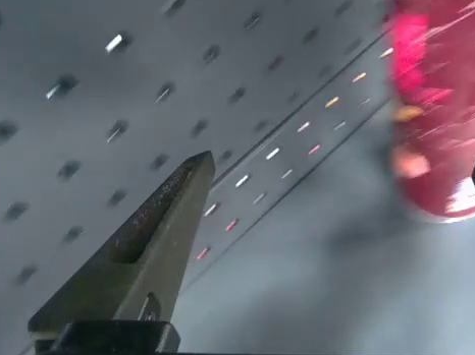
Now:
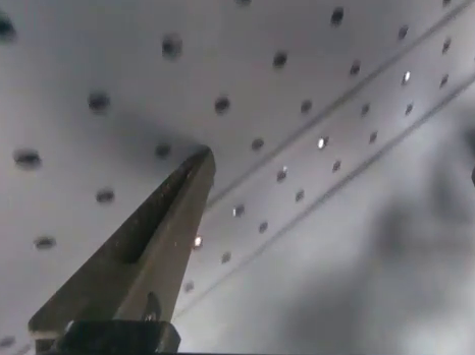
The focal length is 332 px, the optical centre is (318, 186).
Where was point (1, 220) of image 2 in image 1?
[49, 214]
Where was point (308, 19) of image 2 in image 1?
[258, 64]
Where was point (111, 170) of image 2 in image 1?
[125, 175]
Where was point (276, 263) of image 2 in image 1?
[250, 251]
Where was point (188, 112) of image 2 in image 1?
[178, 131]
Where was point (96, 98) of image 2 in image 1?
[119, 123]
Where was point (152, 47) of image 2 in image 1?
[156, 88]
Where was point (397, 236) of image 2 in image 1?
[342, 219]
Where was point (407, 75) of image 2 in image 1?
[336, 98]
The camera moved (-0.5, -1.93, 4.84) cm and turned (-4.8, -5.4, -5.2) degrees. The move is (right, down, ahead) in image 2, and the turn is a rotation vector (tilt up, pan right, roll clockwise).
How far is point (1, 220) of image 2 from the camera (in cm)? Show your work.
In image 1: (49, 214)
Lens distortion: too large to triangulate
Depth ≈ 9.4 cm
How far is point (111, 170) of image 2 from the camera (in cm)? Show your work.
In image 1: (125, 175)
Lens distortion: small
Corrected for the turn = (125, 175) rotated by (4.8, 5.4, 5.2) degrees = (166, 133)
Shift in x = 166 - 111 = 55 px
Pixels from centre = 166 - 318 = -152 px
Depth = (focal length * move right - pixels from centre * move ahead) / shift = (332 * (-0.5) - (-152) * 4.84) / 55 = (-166 - (-735.68)) / 55 = 569.68 / 55 = 10.4 cm
